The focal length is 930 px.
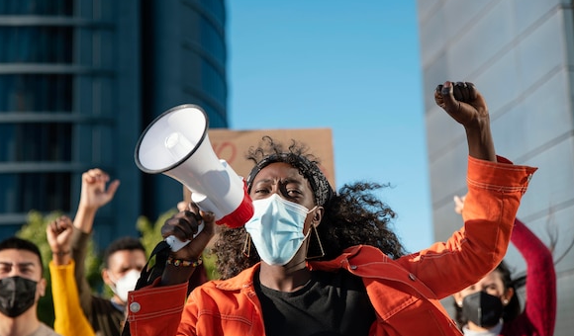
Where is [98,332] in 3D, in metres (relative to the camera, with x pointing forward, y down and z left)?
(5.23, 0.93, 1.06)

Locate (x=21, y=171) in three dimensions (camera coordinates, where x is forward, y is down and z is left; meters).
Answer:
(40.68, 0.15, 11.64)

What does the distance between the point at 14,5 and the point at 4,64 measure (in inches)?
121

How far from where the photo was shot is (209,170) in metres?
2.48

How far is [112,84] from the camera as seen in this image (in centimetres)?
4226

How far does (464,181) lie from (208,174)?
10.9 m

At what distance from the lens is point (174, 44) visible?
4494 centimetres

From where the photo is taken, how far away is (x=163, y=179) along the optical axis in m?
42.2

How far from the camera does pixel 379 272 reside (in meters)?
2.99

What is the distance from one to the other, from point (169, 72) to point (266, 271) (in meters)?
41.8

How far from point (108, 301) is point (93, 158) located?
36830mm

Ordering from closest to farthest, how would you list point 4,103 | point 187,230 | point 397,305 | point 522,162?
point 187,230 < point 397,305 < point 522,162 < point 4,103

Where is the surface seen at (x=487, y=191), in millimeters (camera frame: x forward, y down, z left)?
(2809, 70, -604)

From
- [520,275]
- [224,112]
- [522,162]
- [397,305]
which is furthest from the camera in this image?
[224,112]

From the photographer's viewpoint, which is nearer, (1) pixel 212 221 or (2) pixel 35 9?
(1) pixel 212 221

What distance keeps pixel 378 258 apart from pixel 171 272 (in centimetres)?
82

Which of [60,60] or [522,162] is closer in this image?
[522,162]

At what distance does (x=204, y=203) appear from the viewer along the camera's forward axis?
2497 mm

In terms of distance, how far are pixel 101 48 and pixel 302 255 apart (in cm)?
4062

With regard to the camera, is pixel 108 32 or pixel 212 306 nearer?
pixel 212 306

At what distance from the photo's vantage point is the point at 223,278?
11.4ft

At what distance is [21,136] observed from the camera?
41301mm

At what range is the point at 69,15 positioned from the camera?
43.3 metres
